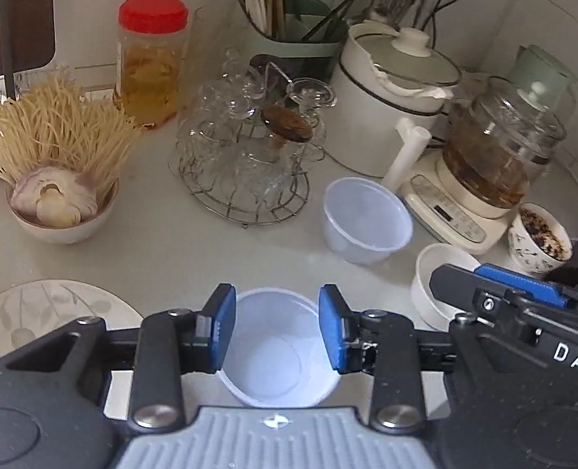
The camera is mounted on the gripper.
- depth to the spot at pixel (386, 65): 48.8 cm
- viewer distance to the stacked leaf-patterned plates at (48, 310): 30.4 cm
- point-to-point distance the white pot at (395, 112)–the stacked leaf-patterned plates at (48, 310): 46.1 cm
- the white pot at (395, 112) distance to camera: 51.4 cm
- closest between the spot at pixel (398, 169) and the spot at pixel (159, 327): the spot at pixel (159, 327)
